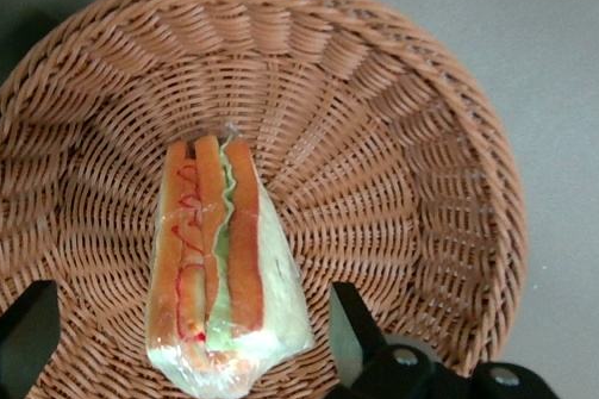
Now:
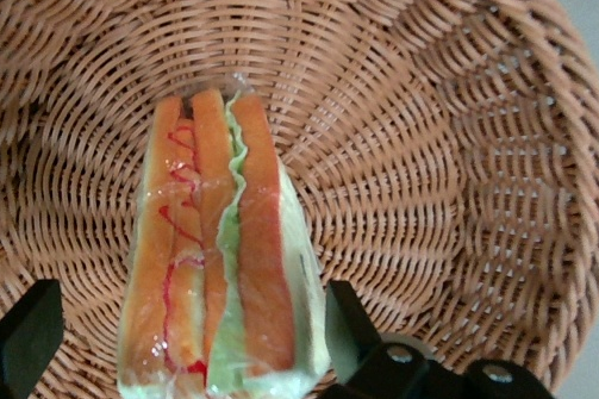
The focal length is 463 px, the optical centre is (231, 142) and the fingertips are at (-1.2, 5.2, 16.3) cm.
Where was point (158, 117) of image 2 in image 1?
[170, 158]
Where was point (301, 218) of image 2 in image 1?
[280, 233]
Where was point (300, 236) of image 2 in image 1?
[277, 246]
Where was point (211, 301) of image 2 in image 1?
[209, 290]
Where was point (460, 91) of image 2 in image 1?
[405, 129]
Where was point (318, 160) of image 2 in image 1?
[296, 186]
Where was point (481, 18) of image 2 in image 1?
[409, 77]
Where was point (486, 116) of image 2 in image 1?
[426, 148]
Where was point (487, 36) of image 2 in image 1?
[416, 90]
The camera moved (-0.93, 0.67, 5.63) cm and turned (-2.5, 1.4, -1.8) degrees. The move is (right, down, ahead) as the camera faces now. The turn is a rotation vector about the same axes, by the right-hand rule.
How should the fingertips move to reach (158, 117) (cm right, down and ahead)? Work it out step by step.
Same point in image 1: (170, 158)
Lens distortion: small
With the camera's turn undone = (170, 158) rotated by (2.5, -1.4, 1.8) degrees = (158, 136)
Parallax in y = 136 - 117 = 19 px
Pixels from centre = 136 - 142 = -6 px
Depth = (focal length * move down - pixels from centre * move ahead) / parallax = (463 * 0.67 - (-6) * 5.63) / 19 = (310.21 - (-33.78)) / 19 = 343.99 / 19 = 18.1 cm
Right of the camera = (x - centre x) * depth / focal length = (158 - 231) * 18.1 / 463 = -2.9 cm
Down from the camera = (y - centre y) * depth / focal length = (117 - 142) * 18.1 / 463 = -1.0 cm
From the fingertips = (right, down, depth) - fingertips = (-2.9, -1.0, 18.1) - (-1.2, 5.2, 16.3) = (-1.7, -6.2, 1.8) cm
Would the fingertips close on that exact spot? no
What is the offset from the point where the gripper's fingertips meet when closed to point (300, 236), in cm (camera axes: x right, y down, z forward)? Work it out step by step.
Same point in image 1: (277, 246)
Lens distortion: small
With the camera's turn undone = (277, 246) rotated by (2.5, -1.4, 1.8) degrees = (262, 226)
Parallax in x = 262 - 300 = -38 px
Pixels from centre = 262 - 231 = 31 px
Depth = (focal length * move right - pixels from centre * move ahead) / parallax = (463 * (-0.93) - 31 * 5.63) / (-38) = (-430.59 - 174.53) / (-38) = -605.12 / (-38) = 15.9 cm
Right of the camera = (x - centre x) * depth / focal length = (300 - 231) * 15.9 / 463 = 2.4 cm
Down from the camera = (y - centre y) * depth / focal length = (236 - 142) * 15.9 / 463 = 3.2 cm
From the fingertips = (right, down, depth) - fingertips = (2.4, 3.2, 15.9) - (-1.2, 5.2, 16.3) = (3.6, -2.0, -0.4) cm
Would the fingertips close on that exact spot? no
